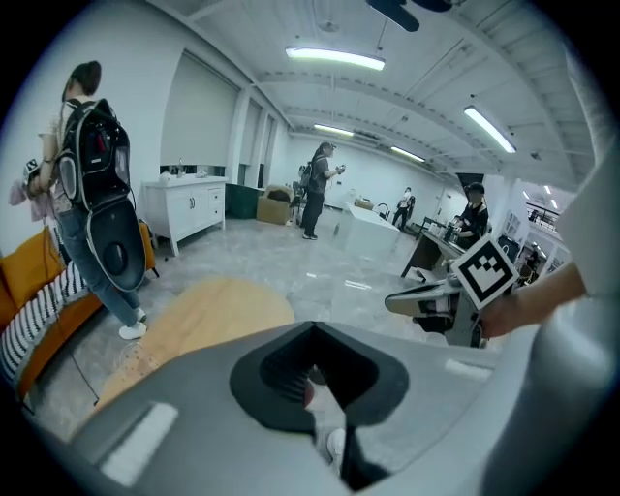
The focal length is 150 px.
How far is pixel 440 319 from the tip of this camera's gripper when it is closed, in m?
0.20

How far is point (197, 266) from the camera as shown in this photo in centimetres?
124.7

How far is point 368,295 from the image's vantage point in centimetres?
143.2

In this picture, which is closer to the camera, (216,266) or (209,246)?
(216,266)

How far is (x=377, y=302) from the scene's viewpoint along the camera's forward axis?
1.36 meters

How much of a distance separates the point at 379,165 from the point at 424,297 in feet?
18.98

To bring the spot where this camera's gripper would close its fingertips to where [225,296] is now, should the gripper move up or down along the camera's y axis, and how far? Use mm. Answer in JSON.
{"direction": "down", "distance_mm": 143}

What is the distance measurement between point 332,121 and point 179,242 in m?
4.43

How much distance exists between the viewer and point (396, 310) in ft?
0.64

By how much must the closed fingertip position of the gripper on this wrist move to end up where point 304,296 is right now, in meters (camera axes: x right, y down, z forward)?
(-0.076, 0.361, 1.150)

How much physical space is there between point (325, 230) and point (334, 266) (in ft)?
4.50

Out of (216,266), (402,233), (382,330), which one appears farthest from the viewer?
(402,233)

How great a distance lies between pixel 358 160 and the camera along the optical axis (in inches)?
179.42

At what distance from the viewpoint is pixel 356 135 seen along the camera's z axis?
3.69 m

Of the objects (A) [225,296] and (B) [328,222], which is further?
(B) [328,222]

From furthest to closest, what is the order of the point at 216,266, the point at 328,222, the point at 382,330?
1. the point at 328,222
2. the point at 216,266
3. the point at 382,330

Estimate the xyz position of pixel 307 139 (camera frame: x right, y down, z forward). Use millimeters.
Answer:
(-166, -3835, 4395)

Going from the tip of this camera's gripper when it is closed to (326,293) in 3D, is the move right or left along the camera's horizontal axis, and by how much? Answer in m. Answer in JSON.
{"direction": "right", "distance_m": 0.131}

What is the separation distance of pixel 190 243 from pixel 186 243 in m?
0.05

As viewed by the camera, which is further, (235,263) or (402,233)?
(402,233)

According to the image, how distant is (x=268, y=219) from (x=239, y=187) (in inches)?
30.98

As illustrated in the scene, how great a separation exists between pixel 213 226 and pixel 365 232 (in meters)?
2.40

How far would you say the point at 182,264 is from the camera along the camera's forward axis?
1203 mm

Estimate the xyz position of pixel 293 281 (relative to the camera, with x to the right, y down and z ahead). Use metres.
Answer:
(-0.189, 0.307, 1.410)

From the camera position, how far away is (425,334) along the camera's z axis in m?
1.05

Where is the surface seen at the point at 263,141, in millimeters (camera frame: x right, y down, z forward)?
(-1253, -2756, 3129)

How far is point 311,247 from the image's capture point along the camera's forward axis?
2.16 m
